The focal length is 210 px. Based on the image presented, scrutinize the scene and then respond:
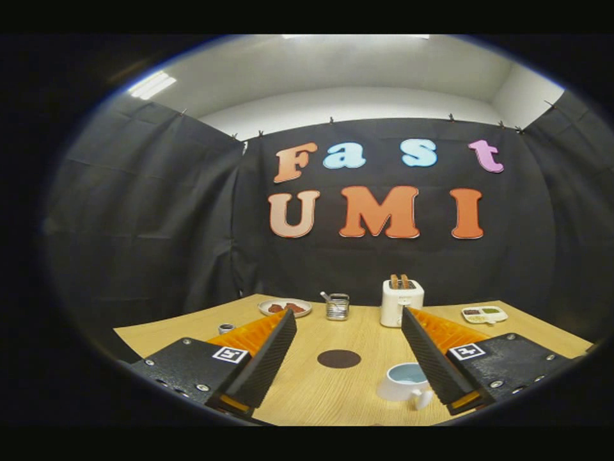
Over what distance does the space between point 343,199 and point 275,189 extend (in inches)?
16.67

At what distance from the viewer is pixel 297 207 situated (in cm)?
114.2

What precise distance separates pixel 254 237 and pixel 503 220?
137.3 centimetres

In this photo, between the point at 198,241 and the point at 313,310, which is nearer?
the point at 313,310

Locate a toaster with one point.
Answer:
(401, 301)

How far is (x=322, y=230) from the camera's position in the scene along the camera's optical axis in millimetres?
1061

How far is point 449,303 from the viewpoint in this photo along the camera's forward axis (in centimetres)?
73.9

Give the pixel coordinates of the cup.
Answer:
(406,382)

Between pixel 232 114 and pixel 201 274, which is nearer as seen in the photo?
pixel 201 274

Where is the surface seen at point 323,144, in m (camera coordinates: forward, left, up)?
(1.120, -0.081, 0.572)

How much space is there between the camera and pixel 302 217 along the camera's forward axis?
1.117m

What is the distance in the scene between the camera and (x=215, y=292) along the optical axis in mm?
1200

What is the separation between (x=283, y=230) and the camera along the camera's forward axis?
1.166 meters

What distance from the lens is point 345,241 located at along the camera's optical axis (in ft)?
3.289

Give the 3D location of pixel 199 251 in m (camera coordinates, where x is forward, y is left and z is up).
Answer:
(1.167, 0.670, -0.140)

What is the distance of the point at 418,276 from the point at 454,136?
2.833 feet

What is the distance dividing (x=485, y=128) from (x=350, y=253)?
113.3 cm

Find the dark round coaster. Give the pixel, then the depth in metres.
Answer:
(339, 359), 0.424 metres

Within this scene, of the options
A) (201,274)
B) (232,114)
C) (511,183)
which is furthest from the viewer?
(232,114)

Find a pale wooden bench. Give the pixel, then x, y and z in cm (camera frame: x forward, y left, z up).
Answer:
(368, 326), at (60.5, -19.4, -36.8)

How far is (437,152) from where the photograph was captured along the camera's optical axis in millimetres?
834
